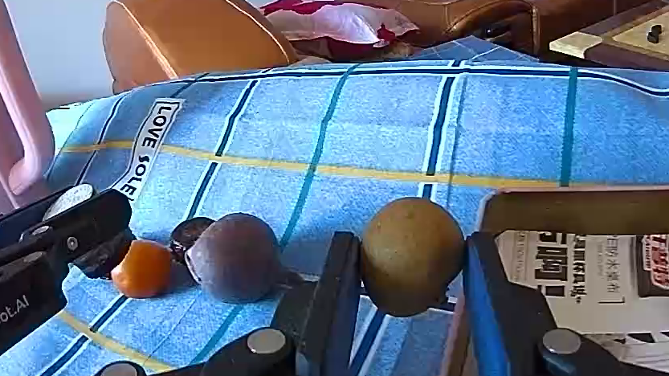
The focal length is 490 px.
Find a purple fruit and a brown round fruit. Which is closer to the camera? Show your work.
Purple fruit: at (235, 259), depth ≈ 22.4 cm
Brown round fruit: at (412, 255), depth ≈ 11.0 cm
Compare the depths: 11.0 < 22.4
Answer: brown round fruit
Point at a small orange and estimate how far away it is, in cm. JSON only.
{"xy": [143, 269], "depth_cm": 24.3}
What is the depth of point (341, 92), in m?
0.341
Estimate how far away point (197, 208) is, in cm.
31.5
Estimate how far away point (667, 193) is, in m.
0.210
